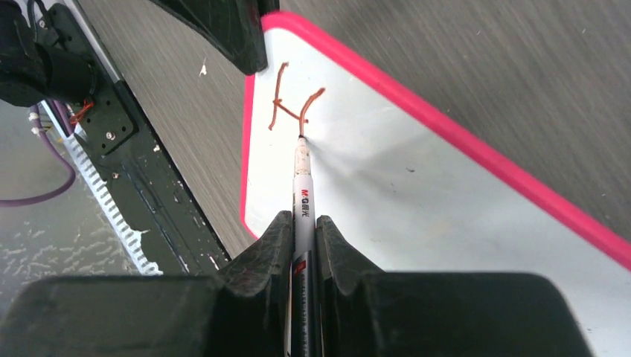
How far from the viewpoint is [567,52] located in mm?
298

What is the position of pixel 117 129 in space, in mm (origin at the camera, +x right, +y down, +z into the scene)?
(-251, -68, 414)

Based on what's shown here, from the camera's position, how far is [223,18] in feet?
0.46

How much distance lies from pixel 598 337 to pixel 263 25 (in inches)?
7.87

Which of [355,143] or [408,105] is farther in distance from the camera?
[355,143]

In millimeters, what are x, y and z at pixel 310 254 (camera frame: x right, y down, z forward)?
(0, 27, 121)

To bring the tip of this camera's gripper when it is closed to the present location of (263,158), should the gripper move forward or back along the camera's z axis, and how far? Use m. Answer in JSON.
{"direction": "forward", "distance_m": 0.068}

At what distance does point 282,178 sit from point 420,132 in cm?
11.8

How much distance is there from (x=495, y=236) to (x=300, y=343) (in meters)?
0.10

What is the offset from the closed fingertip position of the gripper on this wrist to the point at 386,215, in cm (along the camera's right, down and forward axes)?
(4.5, 0.0, 2.9)

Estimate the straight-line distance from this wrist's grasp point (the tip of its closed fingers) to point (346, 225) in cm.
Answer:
7.1

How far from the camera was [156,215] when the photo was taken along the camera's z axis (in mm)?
422

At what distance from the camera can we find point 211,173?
399mm

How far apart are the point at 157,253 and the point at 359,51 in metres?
0.36

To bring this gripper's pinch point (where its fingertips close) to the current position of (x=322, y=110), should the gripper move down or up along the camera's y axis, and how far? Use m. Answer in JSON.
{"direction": "up", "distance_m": 0.052}

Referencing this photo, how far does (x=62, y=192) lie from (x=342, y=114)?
0.48m

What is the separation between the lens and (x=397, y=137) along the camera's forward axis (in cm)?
13.5

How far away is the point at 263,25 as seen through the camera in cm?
13.9

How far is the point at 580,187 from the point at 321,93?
306mm

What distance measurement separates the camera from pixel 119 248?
441mm

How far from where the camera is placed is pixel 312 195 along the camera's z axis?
0.15 m

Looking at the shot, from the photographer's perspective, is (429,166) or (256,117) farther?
(256,117)

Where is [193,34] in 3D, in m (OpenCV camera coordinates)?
(-0.143, -0.179, 0.386)

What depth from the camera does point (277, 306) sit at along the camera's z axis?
0.249 ft

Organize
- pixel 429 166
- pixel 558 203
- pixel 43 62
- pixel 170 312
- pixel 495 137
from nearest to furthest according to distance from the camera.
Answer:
pixel 170 312 → pixel 558 203 → pixel 429 166 → pixel 495 137 → pixel 43 62

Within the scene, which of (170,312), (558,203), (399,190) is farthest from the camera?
(399,190)

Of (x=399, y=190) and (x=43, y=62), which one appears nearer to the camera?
(x=399, y=190)
